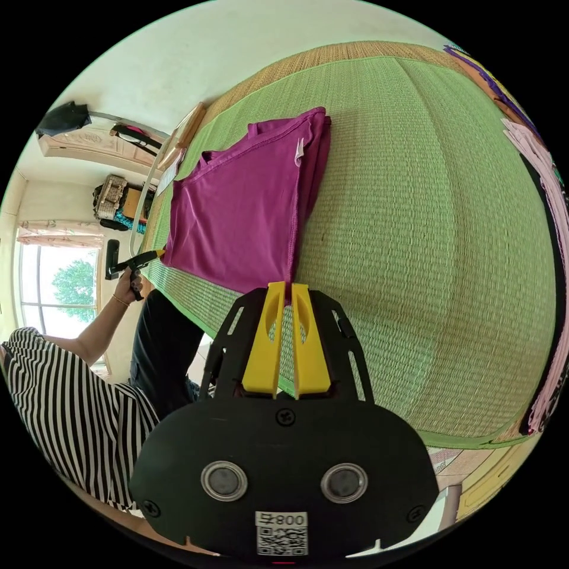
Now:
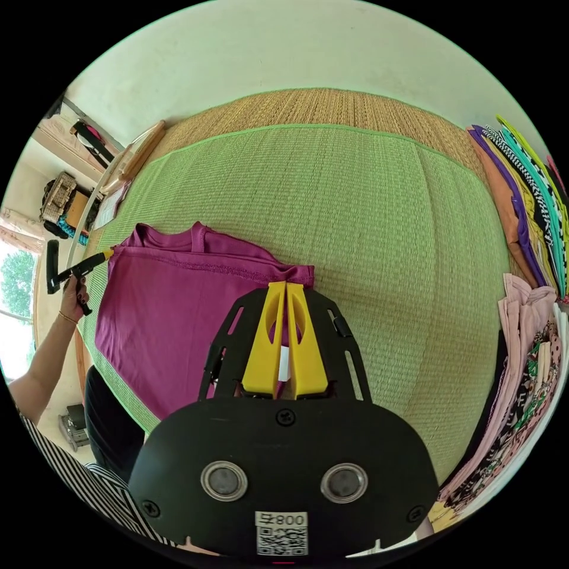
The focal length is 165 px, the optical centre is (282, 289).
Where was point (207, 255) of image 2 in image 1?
[258, 140]
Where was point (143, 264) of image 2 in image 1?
[207, 178]
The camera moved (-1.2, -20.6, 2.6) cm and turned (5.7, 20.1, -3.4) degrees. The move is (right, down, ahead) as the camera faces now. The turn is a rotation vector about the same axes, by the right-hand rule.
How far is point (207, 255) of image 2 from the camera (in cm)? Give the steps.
Match in image 1: (258, 140)
Lens distortion: too large to triangulate
Depth: about 19.9 cm
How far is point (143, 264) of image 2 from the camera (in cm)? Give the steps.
Match in image 1: (207, 178)
Lens distortion: too large to triangulate
Depth: about 24.7 cm
